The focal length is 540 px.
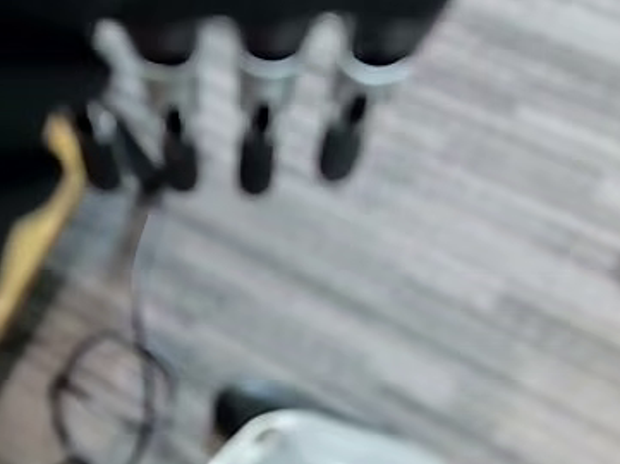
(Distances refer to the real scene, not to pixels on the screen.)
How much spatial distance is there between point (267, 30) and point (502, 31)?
1.927 ft

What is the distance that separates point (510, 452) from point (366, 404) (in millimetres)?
135

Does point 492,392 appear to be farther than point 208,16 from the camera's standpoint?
Yes

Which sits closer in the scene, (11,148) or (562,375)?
(11,148)

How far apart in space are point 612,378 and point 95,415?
0.500 m

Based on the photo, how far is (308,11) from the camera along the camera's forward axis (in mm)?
95

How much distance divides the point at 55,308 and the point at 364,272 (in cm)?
33.1

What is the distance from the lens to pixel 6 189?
0.198 feet

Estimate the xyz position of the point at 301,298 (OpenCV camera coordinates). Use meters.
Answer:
(-0.009, 0.068, 0.561)

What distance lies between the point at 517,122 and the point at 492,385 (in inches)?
10.53

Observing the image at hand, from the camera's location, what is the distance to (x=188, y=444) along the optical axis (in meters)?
0.522

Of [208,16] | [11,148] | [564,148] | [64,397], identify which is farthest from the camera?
[564,148]

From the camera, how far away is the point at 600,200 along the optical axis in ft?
1.950

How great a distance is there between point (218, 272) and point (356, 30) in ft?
1.548

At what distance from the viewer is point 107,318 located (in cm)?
54.6

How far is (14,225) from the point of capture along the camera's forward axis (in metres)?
0.065

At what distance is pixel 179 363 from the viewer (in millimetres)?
540

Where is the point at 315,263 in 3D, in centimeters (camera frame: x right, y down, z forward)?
(0.5, 3.3, 56.9)

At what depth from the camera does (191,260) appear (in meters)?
0.565

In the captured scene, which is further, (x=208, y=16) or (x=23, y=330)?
(x=23, y=330)

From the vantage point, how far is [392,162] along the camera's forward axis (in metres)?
0.596

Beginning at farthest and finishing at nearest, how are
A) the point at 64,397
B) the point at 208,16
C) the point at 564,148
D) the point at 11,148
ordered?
1. the point at 564,148
2. the point at 64,397
3. the point at 208,16
4. the point at 11,148

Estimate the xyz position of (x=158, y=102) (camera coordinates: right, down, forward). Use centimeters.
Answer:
(-3.9, -3.4, 14.0)
